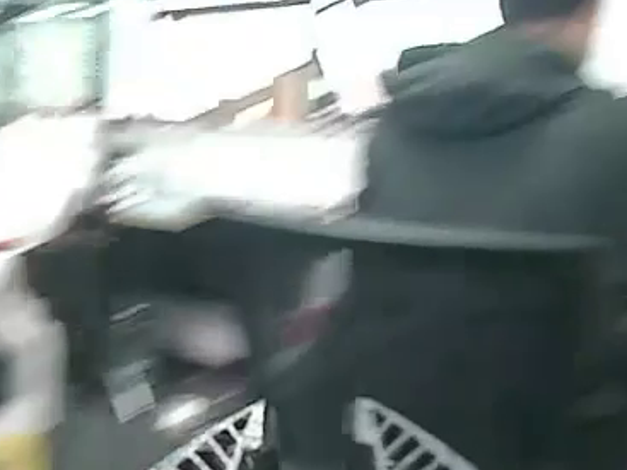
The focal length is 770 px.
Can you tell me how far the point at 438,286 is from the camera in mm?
706

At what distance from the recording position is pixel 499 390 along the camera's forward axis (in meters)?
0.704

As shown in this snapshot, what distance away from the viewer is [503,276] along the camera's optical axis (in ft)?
2.262

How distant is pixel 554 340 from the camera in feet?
2.285

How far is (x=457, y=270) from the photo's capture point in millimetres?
699

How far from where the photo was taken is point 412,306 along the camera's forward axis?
0.717 metres

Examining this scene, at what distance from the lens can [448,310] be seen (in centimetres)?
70.3

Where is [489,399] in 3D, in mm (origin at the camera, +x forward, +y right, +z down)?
(707, 166, 154)

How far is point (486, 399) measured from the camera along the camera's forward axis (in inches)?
27.85

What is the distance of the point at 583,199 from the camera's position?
727 millimetres
